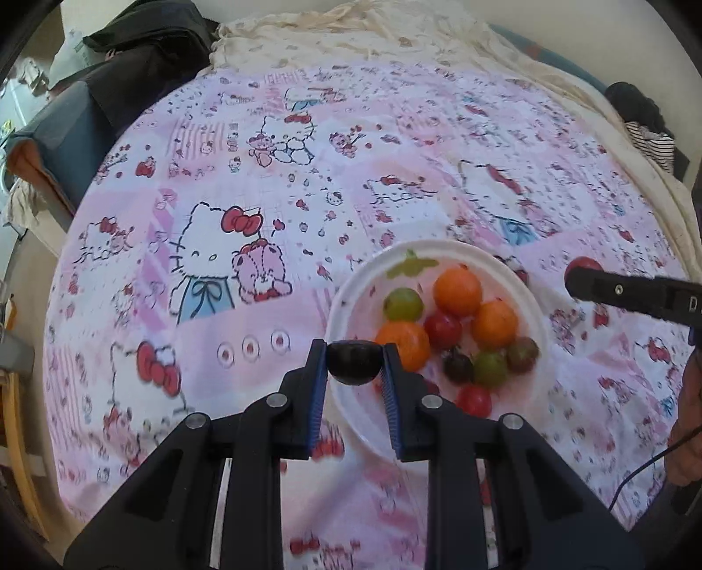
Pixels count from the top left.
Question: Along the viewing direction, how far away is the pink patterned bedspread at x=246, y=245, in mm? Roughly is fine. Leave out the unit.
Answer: 224

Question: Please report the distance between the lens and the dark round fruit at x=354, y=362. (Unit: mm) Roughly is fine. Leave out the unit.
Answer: 116

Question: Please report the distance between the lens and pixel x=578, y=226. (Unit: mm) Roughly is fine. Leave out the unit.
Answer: 269

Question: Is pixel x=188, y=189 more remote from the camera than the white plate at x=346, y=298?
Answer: yes

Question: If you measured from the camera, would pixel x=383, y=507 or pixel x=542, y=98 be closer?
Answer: pixel x=383, y=507

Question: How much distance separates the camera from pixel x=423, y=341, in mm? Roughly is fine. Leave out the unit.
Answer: 186

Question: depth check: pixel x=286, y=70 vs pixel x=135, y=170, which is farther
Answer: pixel x=286, y=70

